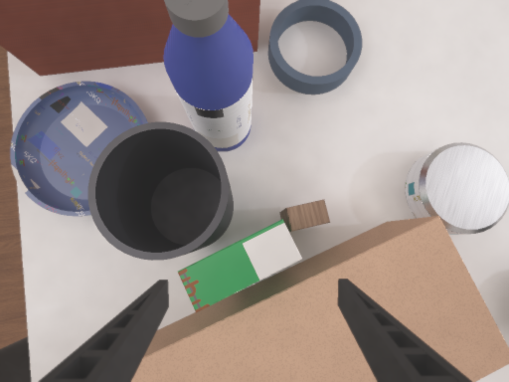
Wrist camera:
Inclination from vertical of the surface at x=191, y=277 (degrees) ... 90°
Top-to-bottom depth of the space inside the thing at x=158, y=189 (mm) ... 114 mm
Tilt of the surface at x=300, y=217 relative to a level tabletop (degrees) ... 0°
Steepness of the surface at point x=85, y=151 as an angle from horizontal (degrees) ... 0°
